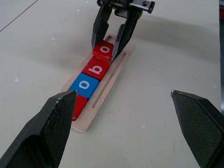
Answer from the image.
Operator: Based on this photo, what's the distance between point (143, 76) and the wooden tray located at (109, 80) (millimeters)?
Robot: Around 53 millimeters.
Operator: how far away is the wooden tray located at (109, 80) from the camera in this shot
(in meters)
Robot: It's 0.20 meters away.
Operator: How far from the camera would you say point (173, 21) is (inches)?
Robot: Roughly 11 inches.
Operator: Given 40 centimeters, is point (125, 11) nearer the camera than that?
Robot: yes
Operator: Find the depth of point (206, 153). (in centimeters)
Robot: It's 7 centimeters away.
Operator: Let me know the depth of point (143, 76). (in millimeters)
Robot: 209 millimeters.
